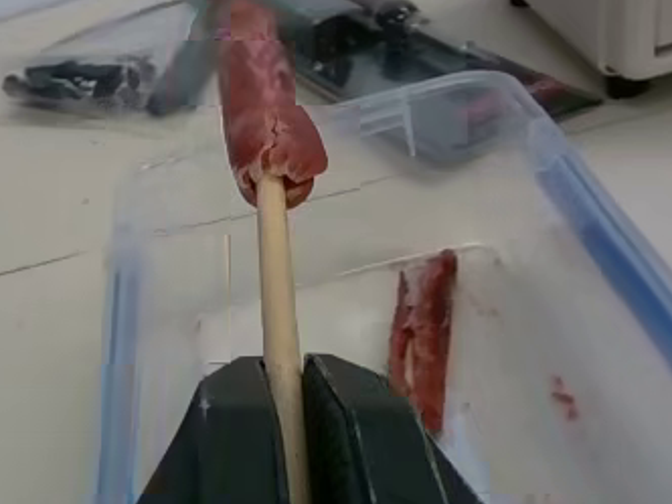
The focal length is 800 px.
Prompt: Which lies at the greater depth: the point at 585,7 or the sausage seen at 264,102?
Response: The point at 585,7

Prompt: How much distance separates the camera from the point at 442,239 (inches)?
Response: 12.2 in

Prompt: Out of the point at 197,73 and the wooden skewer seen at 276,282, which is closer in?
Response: The wooden skewer seen at 276,282

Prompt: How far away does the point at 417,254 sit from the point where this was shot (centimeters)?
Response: 30.6 cm

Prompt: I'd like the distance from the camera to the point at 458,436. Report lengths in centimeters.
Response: 24.0 cm

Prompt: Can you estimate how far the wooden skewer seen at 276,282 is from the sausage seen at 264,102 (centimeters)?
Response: 4.9 cm

